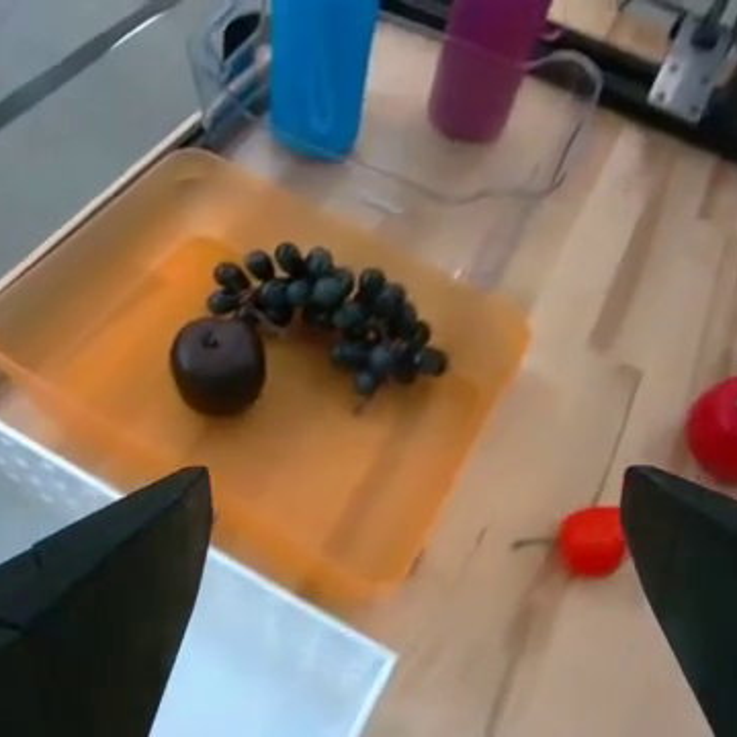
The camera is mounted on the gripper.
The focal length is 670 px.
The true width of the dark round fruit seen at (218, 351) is 5.1cm.
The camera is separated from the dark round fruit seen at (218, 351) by 36.5cm.
